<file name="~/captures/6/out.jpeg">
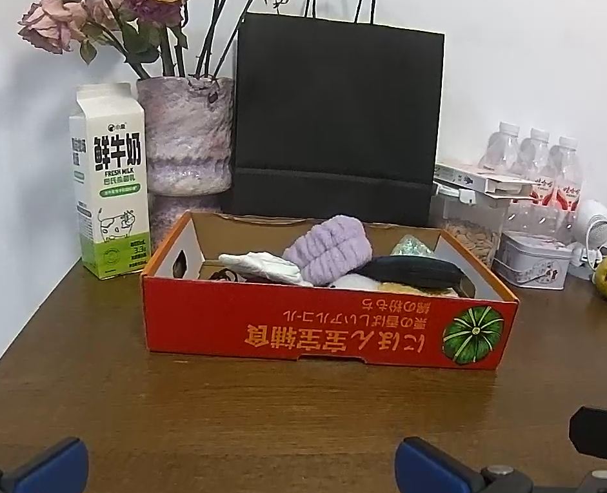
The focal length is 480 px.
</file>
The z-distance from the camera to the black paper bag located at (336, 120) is 58 cm.
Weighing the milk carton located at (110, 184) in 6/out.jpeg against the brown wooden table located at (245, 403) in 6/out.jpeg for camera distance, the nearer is the brown wooden table.
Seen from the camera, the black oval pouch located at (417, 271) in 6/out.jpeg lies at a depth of 43 cm.
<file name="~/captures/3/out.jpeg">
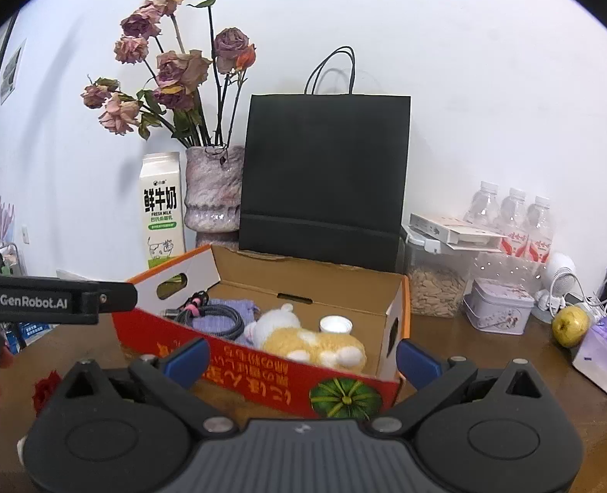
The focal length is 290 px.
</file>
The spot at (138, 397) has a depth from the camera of 7 cm.
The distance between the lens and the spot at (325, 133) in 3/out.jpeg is 40 cm.
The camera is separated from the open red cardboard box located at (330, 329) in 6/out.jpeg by 39 cm.
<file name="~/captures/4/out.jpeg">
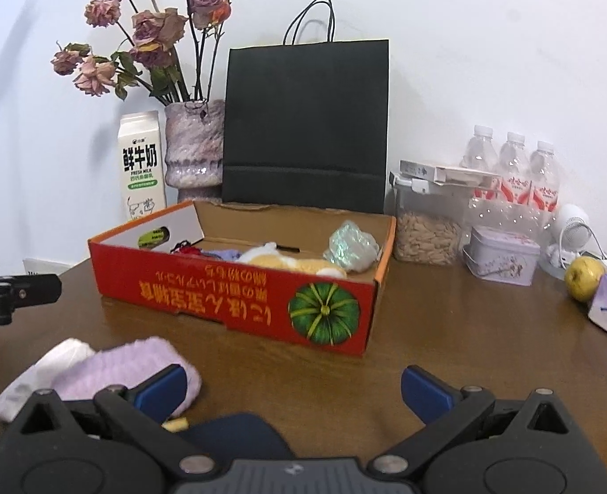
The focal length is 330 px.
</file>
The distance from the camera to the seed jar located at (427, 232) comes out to 45 cm.
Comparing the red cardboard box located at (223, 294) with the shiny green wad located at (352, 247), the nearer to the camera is the red cardboard box.
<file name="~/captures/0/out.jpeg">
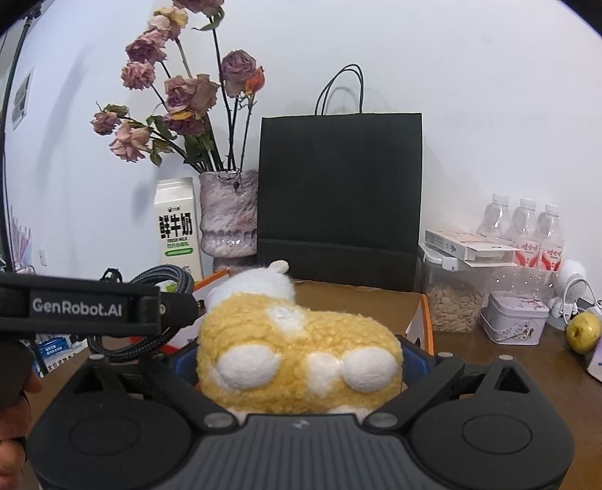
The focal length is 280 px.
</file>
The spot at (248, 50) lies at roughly 45 cm from the camera.
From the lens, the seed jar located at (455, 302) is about 38 cm away.
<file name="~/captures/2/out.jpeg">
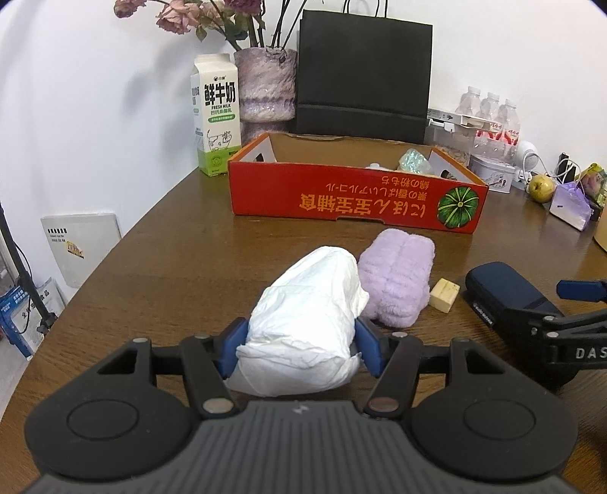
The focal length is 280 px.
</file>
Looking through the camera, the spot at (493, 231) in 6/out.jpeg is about 66 cm away.
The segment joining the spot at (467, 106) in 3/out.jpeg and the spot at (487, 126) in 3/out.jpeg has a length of 5 cm.
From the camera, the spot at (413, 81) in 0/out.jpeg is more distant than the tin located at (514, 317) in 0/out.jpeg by 6 cm.
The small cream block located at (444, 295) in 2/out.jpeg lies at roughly 21 cm from the camera.
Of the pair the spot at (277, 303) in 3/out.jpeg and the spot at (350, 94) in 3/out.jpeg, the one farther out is the spot at (277, 303) in 3/out.jpeg.
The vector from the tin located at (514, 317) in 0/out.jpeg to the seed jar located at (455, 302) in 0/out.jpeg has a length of 10 cm.
